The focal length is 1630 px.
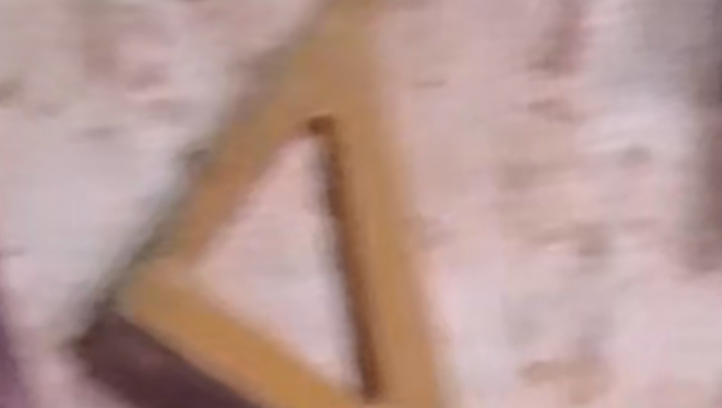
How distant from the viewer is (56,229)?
0.51 m

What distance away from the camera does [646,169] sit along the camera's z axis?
512 millimetres

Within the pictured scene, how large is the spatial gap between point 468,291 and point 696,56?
0.11 m

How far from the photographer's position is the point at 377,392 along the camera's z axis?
1.608ft

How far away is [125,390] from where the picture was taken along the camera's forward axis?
493mm

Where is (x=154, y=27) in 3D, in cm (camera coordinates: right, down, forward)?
(-6.6, -5.7, 52.8)

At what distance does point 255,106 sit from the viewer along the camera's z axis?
51.9 cm

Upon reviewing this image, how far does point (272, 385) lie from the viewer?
48.4cm

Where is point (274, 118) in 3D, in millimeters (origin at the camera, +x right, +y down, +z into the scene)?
(-27, -27, 517)

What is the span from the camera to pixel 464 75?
1.704 feet

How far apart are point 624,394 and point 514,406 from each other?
0.03m

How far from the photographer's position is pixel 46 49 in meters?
0.52

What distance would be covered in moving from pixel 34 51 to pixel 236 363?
123 millimetres

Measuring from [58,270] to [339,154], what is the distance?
0.09 m

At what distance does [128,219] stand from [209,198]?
0.087 feet

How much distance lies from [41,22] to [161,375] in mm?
121

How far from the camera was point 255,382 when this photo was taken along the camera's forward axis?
0.48 metres

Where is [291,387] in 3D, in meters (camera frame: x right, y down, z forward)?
(-0.021, 0.054, 0.485)
